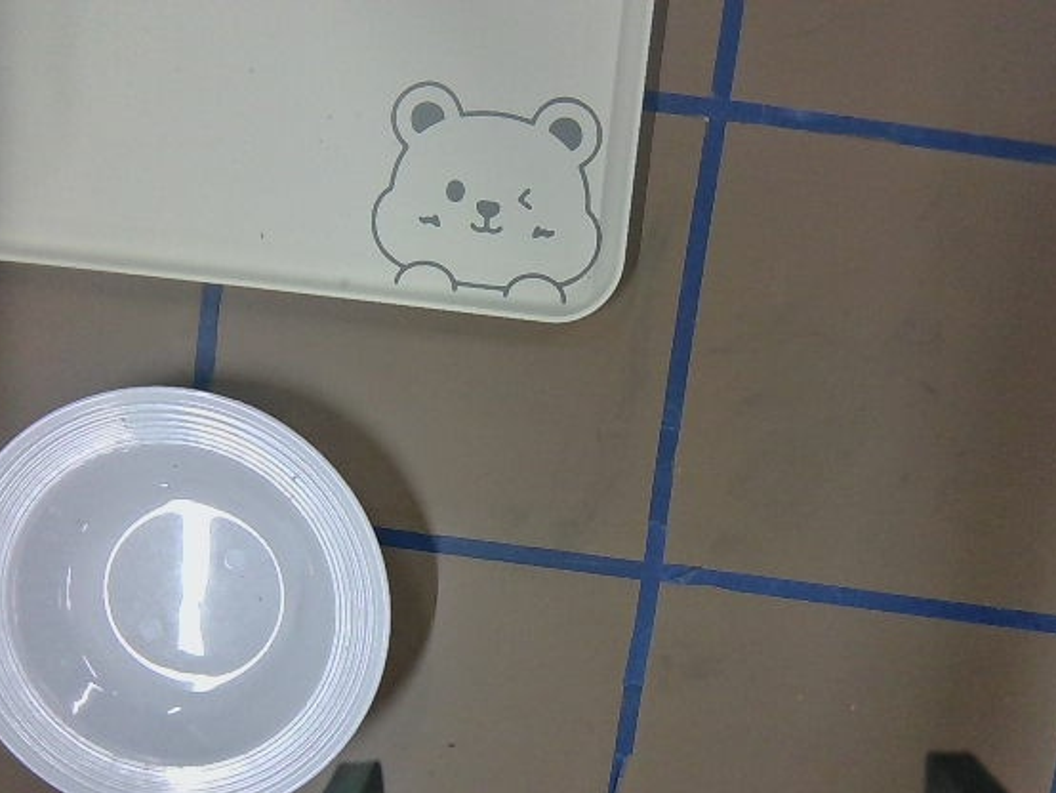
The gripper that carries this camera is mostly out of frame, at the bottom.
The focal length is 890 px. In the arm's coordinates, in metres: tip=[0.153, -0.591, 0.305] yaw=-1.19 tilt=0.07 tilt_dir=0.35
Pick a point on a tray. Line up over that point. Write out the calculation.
Tray: pixel (408, 151)
Going straight down, the gripper lands at: (611, 547)
Error right in the image ≈ -0.096 m
Error up in the image ≈ 0.203 m
Image right, in the arm's axes = (cos(yaw), sin(yaw)) = (cos(-1.19), sin(-1.19)) = (0.372, -0.928)
Image up, in the arm's axes = (-sin(yaw), cos(yaw)) = (0.928, 0.372)
Move = error right × image right + error up × image up = -0.096 × (0.372, -0.928) + 0.203 × (0.928, 0.372) = (0.153, 0.165) m
Target = tip + move = (0.153, -0.591) + (0.153, 0.165) = (0.306, -0.426) m
Length of the move = √(0.153² + 0.165²) = 0.225 m
Already lined up (within 0.02 m)? 0.225 ≥ 0.02, so no
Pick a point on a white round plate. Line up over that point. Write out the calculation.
White round plate: pixel (180, 589)
Going straight down, the gripper lands at: (611, 547)
Error right in the image ≈ -0.225 m
Error up in the image ≈ -0.016 m
Image right, in the arm's axes = (cos(yaw), sin(yaw)) = (cos(-1.19), sin(-1.19)) = (0.372, -0.928)
Image up, in the arm's axes = (-sin(yaw), cos(yaw)) = (0.928, 0.372)
Move = error right × image right + error up × image up = -0.225 × (0.372, -0.928) + (-0.016) × (0.928, 0.372) = (-0.099, 0.203) m
Target = tip + move = (0.153, -0.591) + (-0.099, 0.203) = (0.054, -0.388) m
Length of the move = √((-0.099)² + 0.203²) = 0.226 m
Already lined up (within 0.02 m)? 0.226 ≥ 0.02, so no
